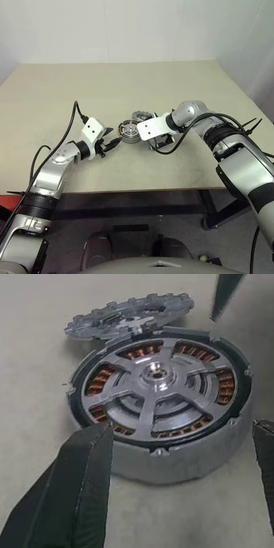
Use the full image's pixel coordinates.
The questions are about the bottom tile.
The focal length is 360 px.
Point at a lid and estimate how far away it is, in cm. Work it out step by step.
Location: (124, 317)
Opposite edges: (64, 331), (192, 301)
Apparent span = √((192 - 64)² + (331 - 301)²) = 131 px
Real span ≈ 9.2 cm
Distance = focal length · real span / apparent span = 360 · 9.2 / 131 = 25.3 cm
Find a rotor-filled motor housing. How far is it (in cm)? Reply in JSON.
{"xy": [157, 400], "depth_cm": 17.7}
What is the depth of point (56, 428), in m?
0.21
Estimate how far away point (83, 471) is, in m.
0.07
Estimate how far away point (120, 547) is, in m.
0.15
